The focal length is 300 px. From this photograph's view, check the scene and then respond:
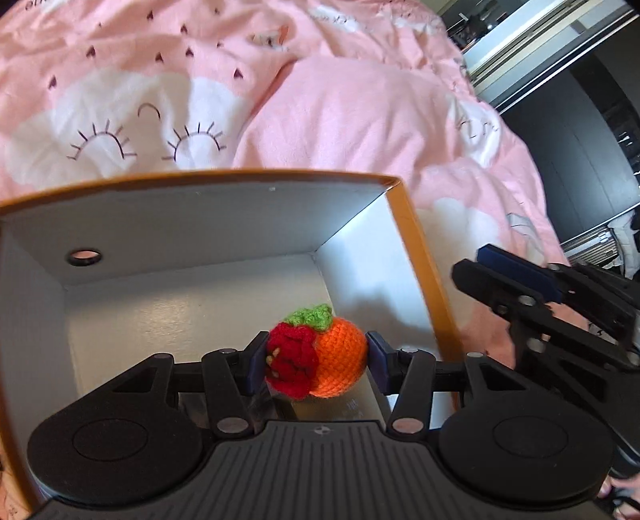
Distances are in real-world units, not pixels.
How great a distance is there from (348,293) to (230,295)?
0.09 m

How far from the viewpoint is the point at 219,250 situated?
0.19m

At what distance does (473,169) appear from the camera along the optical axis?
31.3 cm

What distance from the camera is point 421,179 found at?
0.876ft

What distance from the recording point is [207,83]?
0.789 feet

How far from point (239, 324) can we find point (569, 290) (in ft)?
0.71

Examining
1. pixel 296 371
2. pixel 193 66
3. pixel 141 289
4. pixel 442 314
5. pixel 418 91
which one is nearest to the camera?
pixel 296 371

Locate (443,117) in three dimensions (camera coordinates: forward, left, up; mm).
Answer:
(366, -176, 217)

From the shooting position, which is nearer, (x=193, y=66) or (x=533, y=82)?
(x=193, y=66)

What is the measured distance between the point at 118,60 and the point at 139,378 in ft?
0.93

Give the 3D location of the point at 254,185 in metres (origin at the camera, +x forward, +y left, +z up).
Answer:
(0.130, 0.031, 0.038)

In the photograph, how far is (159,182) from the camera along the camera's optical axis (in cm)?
10.3

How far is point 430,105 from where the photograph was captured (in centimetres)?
33.2

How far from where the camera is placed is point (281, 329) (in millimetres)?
136

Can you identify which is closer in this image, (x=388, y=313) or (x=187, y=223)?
(x=187, y=223)

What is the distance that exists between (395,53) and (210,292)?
63.4 cm

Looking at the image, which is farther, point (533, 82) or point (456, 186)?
point (533, 82)

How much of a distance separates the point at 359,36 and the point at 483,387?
62.8cm

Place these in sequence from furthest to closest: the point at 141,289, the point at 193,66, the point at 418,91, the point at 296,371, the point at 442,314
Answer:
1. the point at 418,91
2. the point at 193,66
3. the point at 141,289
4. the point at 442,314
5. the point at 296,371

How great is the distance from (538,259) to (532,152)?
5.300 feet

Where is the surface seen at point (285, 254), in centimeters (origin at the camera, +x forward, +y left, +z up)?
(24.3, 2.9, 1.1)

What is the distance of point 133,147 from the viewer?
0.634ft

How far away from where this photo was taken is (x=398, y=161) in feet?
0.85
